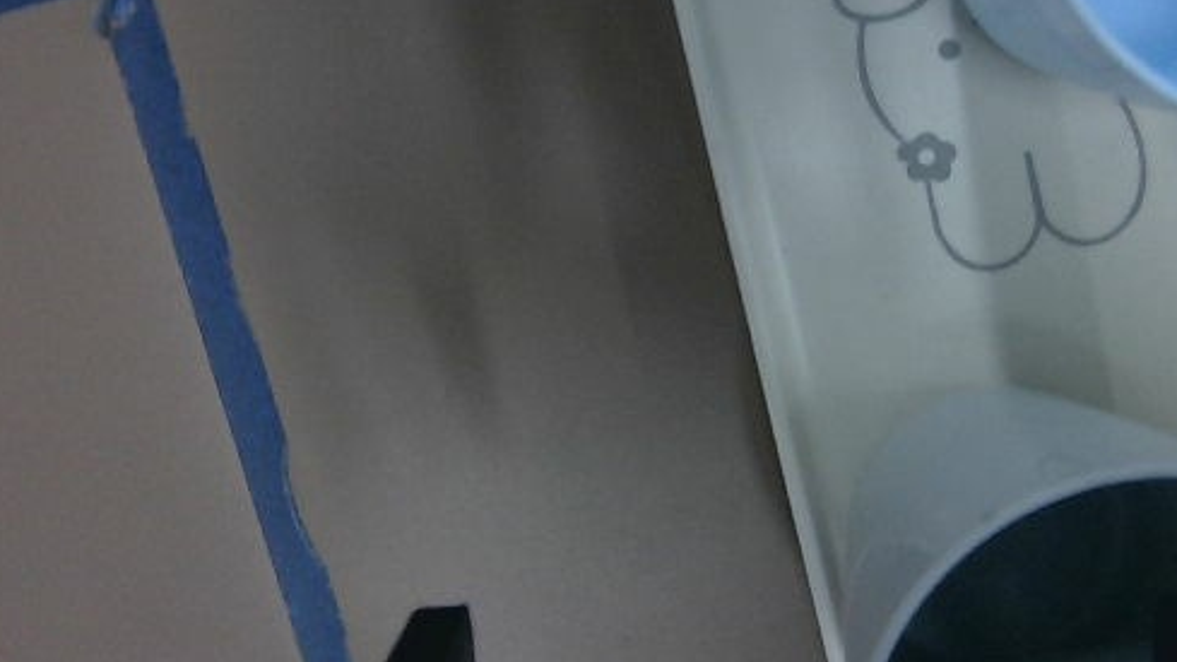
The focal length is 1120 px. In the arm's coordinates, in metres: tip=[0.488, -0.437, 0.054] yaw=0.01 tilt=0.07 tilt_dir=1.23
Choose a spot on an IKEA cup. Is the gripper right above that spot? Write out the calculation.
IKEA cup: at (1055, 576)
Spot straight below the gripper: (785, 524)
Error right in the image ≈ 0.051 m
Error up in the image ≈ -0.012 m
Image right, in the arm's axes = (cos(yaw), sin(yaw)) = (cos(0.01), sin(0.01)) = (1.000, 0.010)
Image up, in the arm's axes = (-sin(yaw), cos(yaw)) = (-0.010, 1.000)
Move = error right * image right + error up * image up = 0.051 * (1.000, 0.010) + (-0.012) * (-0.010, 1.000) = (0.051, -0.011) m
New position = tip + move = (0.488, -0.437) + (0.051, -0.011) = (0.539, -0.448) m
Distance to move = sqrt(0.051^2 + (-0.011)^2) = 0.052 m
Lined up (within 0.02 m)? 0.052 >= 0.02, so no
